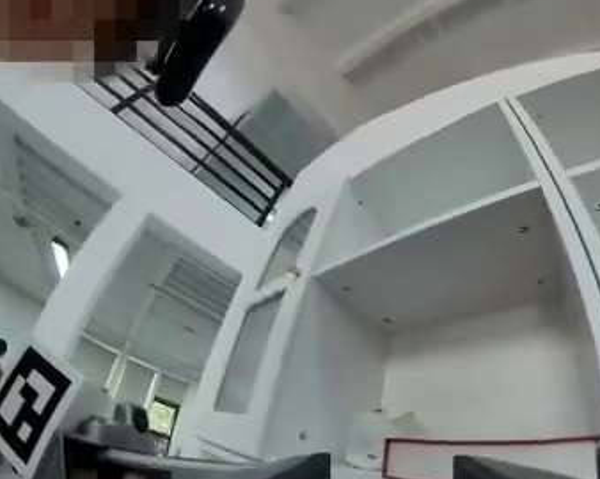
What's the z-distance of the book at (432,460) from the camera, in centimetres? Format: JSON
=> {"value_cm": 13.7}
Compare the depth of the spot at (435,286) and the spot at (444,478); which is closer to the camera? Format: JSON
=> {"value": "spot at (444,478)"}
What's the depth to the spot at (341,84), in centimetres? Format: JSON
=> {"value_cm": 401.4}
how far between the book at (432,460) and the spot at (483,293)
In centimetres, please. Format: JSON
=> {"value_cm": 32.9}
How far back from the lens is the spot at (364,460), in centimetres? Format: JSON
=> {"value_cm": 26.6}
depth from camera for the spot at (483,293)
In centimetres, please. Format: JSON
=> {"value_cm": 37.2}
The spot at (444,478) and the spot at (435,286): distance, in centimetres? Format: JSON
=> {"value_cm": 32.6}
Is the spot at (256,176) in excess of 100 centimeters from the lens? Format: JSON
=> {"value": true}
